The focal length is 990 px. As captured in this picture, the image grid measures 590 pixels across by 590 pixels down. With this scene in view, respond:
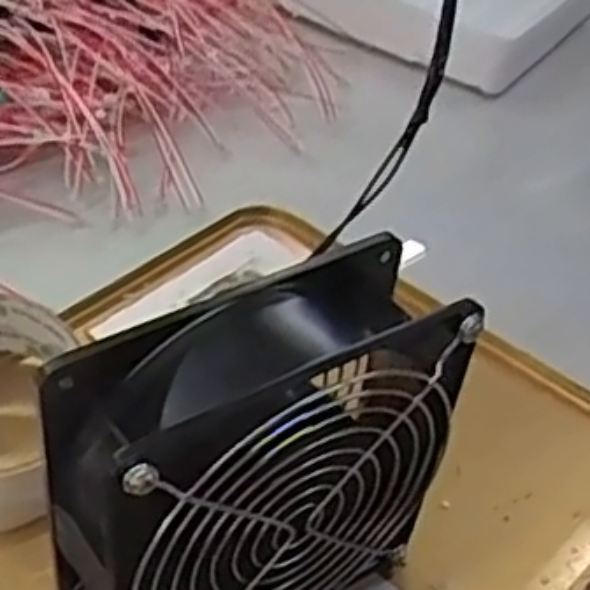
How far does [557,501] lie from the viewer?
37.6cm

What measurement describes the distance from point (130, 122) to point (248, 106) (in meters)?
0.080

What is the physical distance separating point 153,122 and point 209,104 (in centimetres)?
5.2

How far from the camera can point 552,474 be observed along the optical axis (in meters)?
0.385

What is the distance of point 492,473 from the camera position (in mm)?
387

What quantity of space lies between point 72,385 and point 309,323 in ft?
0.235

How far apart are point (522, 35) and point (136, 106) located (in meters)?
0.260

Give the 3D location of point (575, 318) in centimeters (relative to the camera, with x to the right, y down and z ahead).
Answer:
(21.9, 2.1, 79.7)

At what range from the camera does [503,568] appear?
35.4cm

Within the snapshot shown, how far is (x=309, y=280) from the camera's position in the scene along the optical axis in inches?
11.43

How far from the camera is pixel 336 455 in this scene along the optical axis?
0.277 metres

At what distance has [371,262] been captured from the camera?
0.298 m

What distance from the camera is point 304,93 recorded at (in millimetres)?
691

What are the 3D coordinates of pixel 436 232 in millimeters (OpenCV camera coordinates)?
(122, -51, 890)

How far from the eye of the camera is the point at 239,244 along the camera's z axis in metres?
0.478

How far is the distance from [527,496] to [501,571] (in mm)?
38

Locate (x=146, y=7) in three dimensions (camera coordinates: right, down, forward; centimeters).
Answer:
(-9.3, -17.5, 65.0)
